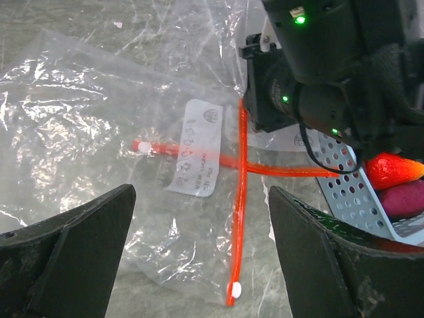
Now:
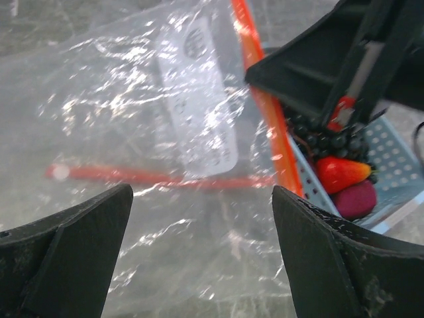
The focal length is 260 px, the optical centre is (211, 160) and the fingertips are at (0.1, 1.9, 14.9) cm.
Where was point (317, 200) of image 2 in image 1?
[363, 195]
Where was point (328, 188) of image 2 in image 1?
[375, 184]
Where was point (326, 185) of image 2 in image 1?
[373, 180]
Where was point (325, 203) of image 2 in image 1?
[371, 199]
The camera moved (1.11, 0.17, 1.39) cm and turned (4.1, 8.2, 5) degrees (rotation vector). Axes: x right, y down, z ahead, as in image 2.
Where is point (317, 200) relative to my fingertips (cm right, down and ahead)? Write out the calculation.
Same point in image 1: (363, 195)
Lens distortion: small
With the camera's turn undone = (363, 195) rotated by (-4.1, -8.2, -5) degrees = (321, 200)
Disparity in x = 321 - 317 = 4 px, too small to triangulate
Depth by eye ≈ 29.9 cm
Right of the camera = (x - centre x) · depth / focal length = (317 - 211) · 29.9 / 260 = 12.2 cm
Down from the camera = (y - centre y) · depth / focal length = (200 - 160) · 29.9 / 260 = 4.6 cm
From the fingertips = (right, down, depth) - fingertips = (12.2, 4.6, 29.9) - (0.1, 1.9, 14.9) = (12.1, 2.7, 15.0) cm
If I closed now, would that point be between the fingertips? no
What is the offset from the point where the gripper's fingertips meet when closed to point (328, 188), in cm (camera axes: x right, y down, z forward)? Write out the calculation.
Same point in image 1: (375, 184)
Lens distortion: small
With the camera's turn undone = (375, 184) rotated by (-4.1, -8.2, -5) degrees = (330, 188)
Disparity in x = 330 - 328 = 2 px, too small to triangulate
Depth by eye ≈ 35.8 cm
Right of the camera = (x - centre x) · depth / focal length = (328 - 211) · 35.8 / 260 = 16.1 cm
Down from the camera = (y - centre y) · depth / focal length = (188 - 160) · 35.8 / 260 = 3.9 cm
From the fingertips = (right, down, depth) - fingertips = (16.1, 3.9, 35.8) - (0.1, 1.9, 14.9) = (16.0, 2.0, 20.9) cm
If I closed now, would that point be between the fingertips? no
